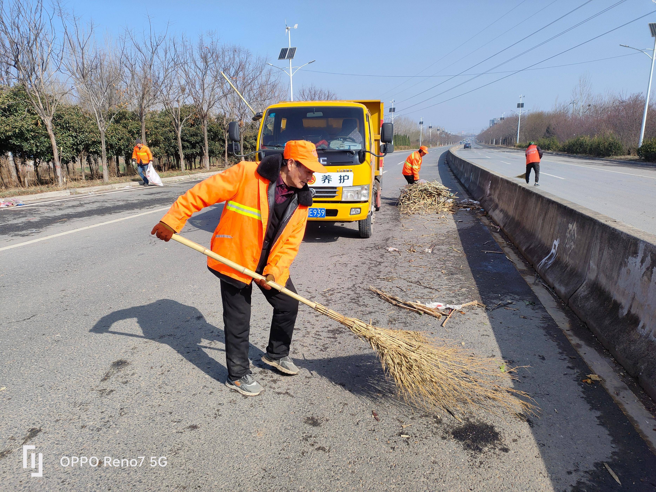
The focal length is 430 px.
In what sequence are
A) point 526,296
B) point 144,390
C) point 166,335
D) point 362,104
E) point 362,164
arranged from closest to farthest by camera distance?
1. point 144,390
2. point 166,335
3. point 526,296
4. point 362,164
5. point 362,104

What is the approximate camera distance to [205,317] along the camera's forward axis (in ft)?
13.7

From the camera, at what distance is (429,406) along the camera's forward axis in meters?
2.84

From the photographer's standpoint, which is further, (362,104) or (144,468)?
(362,104)

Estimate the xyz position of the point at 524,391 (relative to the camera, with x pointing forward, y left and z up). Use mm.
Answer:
(2982, -1376, -1015)

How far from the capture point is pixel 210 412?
2.74 metres

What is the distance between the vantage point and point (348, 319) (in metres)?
3.12

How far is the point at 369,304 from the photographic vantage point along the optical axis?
457 centimetres

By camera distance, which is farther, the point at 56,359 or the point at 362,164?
the point at 362,164

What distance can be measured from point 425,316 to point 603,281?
1.63 meters

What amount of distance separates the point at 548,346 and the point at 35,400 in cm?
387

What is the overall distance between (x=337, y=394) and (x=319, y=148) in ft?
16.8

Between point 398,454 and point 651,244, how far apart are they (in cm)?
248

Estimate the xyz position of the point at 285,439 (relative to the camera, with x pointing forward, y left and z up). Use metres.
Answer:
(2.49, 0.25, -1.13)

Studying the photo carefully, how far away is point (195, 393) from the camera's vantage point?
2943 mm

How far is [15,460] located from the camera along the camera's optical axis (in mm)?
2287

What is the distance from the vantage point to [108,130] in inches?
764

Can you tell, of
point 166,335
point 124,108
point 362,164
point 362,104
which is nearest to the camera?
point 166,335

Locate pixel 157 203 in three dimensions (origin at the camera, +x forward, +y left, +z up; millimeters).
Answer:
(12031, 4804, 1206)

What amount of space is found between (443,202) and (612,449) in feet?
29.7

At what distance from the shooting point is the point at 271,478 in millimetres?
2195

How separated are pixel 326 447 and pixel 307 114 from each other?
6.34 m

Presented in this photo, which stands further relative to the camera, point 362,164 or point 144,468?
point 362,164
